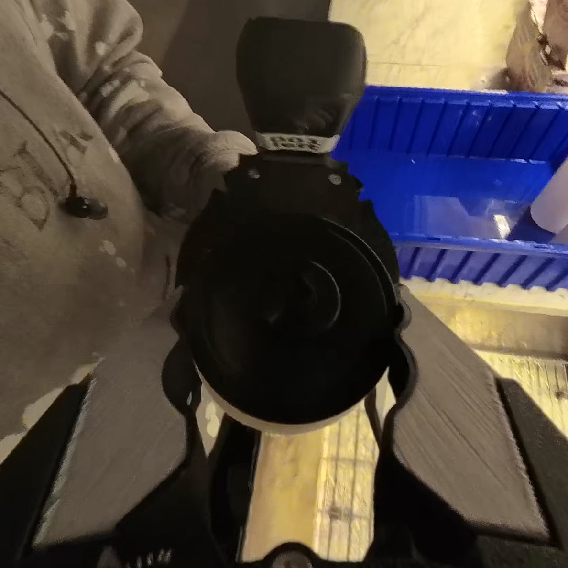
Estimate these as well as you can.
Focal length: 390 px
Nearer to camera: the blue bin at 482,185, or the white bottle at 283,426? white bottle
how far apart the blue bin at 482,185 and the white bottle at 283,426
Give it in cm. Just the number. 62.3
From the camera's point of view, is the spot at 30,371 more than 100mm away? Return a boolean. true
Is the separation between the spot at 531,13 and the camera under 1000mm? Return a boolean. true
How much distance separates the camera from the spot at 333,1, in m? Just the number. 0.911
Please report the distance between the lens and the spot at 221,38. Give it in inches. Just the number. 93.9
